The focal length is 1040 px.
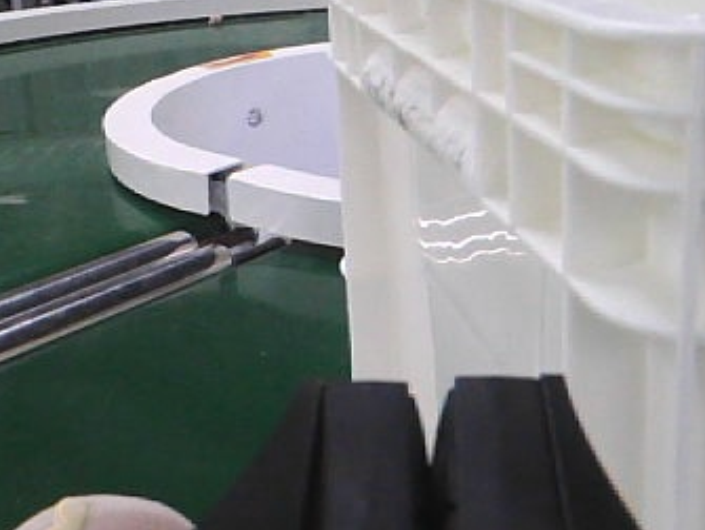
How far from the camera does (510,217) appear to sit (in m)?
0.22

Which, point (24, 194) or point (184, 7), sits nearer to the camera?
point (24, 194)

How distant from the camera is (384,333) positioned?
0.43 metres

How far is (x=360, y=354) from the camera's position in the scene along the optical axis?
441 mm

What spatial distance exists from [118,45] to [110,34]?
0.293 feet

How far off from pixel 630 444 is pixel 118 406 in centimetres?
36.9

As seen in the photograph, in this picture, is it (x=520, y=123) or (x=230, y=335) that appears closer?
(x=520, y=123)

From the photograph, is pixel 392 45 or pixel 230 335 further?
pixel 230 335

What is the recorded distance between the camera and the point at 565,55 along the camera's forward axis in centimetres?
17.4

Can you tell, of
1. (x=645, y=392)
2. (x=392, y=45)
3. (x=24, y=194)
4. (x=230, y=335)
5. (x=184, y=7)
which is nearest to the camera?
(x=645, y=392)

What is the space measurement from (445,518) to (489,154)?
0.480ft

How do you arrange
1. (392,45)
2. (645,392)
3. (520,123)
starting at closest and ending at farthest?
(645,392)
(520,123)
(392,45)

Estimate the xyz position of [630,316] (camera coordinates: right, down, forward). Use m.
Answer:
(0.046, 0.009, 0.170)

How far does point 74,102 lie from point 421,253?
0.84 m

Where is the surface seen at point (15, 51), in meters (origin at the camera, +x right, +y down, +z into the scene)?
(-0.455, -0.291, 1.434)

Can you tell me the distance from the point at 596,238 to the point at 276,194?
0.51 metres

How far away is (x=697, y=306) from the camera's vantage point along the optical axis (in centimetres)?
16.2

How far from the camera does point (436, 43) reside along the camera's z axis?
0.26 m

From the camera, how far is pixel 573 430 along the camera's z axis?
0.341 feet

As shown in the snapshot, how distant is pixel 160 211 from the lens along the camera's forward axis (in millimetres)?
781

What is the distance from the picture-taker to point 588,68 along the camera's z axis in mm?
171

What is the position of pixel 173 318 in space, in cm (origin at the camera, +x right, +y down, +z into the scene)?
(-10.1, 3.0, 60.7)

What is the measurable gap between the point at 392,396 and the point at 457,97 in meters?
0.15
